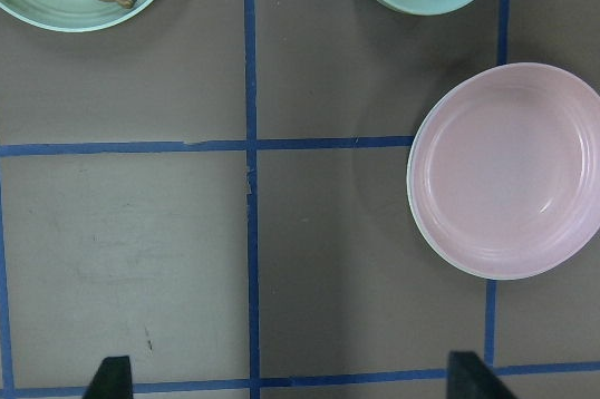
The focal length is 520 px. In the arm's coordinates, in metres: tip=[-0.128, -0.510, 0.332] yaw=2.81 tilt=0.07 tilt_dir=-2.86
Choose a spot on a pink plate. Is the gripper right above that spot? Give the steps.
Pink plate: at (504, 178)
Going straight down, the gripper lands at: (240, 215)
Error right in the image ≈ 0.258 m
Error up in the image ≈ 0.031 m
Image right, in the arm's axes = (cos(yaw), sin(yaw)) = (cos(2.81), sin(2.81)) = (-0.946, 0.326)
Image up, in the arm's axes = (-sin(yaw), cos(yaw)) = (-0.326, -0.946)
Move = error right × image right + error up × image up = 0.258 × (-0.946, 0.326) + 0.031 × (-0.326, -0.946) = (-0.254, 0.055) m
New position = tip + move = (-0.128, -0.510) + (-0.254, 0.055) = (-0.382, -0.455) m
Distance to move = √((-0.254)² + 0.055²) = 0.260 m
Lined up (within 0.02 m)? 0.260 ≥ 0.02, so no
